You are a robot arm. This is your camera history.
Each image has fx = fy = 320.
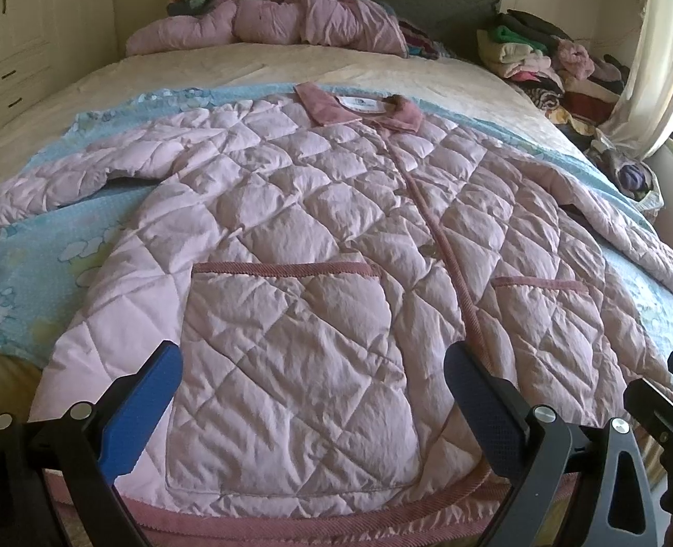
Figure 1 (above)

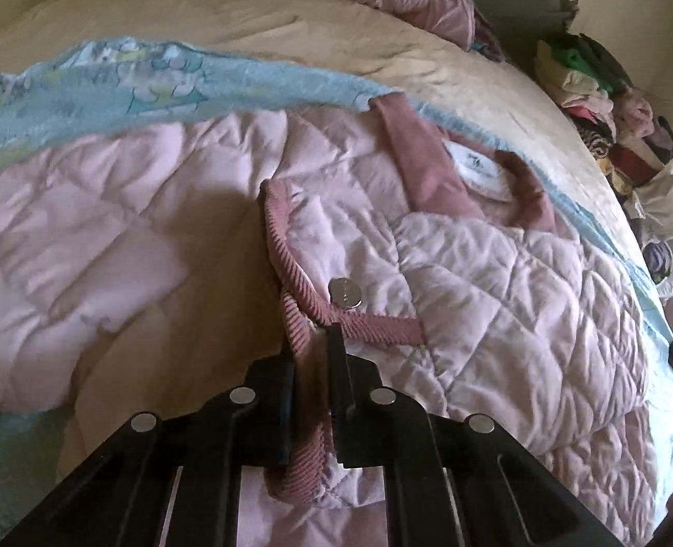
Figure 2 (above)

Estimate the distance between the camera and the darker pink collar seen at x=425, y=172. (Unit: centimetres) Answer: About 23.1 cm.
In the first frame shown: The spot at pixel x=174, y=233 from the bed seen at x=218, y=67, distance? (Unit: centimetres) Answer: About 89.0 cm.
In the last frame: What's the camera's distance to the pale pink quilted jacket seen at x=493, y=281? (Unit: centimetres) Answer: About 17.2 cm.
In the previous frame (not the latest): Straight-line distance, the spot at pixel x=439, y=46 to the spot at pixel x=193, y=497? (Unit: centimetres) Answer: About 212.2 cm.
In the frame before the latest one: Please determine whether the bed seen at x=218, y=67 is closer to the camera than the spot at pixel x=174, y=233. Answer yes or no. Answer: No.
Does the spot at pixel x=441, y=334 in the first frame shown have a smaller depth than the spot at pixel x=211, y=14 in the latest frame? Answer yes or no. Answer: Yes.
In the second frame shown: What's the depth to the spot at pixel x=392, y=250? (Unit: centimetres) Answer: About 16.8 cm.
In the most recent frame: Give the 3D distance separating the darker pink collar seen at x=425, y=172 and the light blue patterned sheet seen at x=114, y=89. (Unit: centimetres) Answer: About 29.5 cm.
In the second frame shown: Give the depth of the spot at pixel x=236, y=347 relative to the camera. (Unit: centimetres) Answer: About 13.0 cm.
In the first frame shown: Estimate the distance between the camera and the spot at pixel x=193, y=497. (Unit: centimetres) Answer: About 12.4 cm.
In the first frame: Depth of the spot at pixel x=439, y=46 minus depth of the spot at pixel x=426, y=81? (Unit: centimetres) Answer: About 59.1 cm.
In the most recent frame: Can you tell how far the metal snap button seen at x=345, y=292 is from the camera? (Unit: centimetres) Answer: About 13.9 cm.
